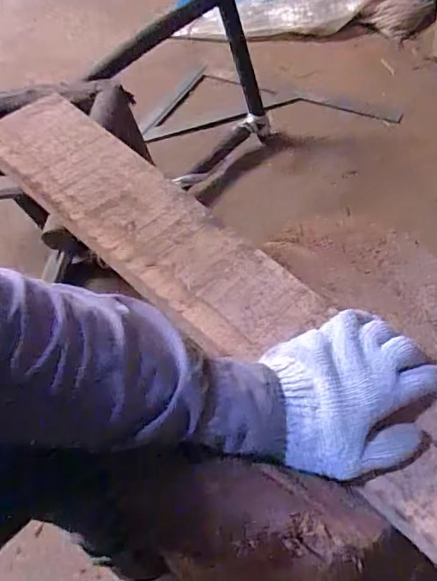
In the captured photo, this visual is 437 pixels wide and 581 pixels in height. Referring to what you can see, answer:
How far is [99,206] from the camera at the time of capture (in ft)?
1.879

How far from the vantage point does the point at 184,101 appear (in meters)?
1.278

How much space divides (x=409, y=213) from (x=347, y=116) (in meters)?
0.347

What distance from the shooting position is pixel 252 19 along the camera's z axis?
1335 mm

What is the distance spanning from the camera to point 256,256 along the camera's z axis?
52.2cm

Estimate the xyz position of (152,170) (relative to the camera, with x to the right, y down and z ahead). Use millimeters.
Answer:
(-76, -146, 599)

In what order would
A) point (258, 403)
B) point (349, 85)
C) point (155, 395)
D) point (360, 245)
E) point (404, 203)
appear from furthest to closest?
point (349, 85) → point (404, 203) → point (360, 245) → point (258, 403) → point (155, 395)

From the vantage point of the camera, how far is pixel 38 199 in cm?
60.7

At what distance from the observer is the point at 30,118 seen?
2.170 feet

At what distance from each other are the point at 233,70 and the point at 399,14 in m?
0.499

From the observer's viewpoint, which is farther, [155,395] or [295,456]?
[295,456]

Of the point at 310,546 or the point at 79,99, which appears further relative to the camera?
the point at 79,99

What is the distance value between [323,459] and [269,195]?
79.4 centimetres

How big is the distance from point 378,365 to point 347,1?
1.196 metres

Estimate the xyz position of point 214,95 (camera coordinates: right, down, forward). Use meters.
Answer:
(-0.008, -0.511, 1.266)

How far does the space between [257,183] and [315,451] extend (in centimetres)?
80.7

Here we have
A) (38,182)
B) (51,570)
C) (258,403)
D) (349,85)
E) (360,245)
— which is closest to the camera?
(258,403)

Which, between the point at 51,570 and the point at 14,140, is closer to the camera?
the point at 14,140

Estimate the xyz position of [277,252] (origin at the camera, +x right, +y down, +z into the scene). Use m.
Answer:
(0.068, -0.044, 0.554)

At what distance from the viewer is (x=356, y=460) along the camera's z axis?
391mm

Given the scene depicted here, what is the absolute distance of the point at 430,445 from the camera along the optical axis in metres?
0.417

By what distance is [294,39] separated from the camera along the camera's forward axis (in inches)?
53.56

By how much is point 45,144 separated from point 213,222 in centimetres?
24.1
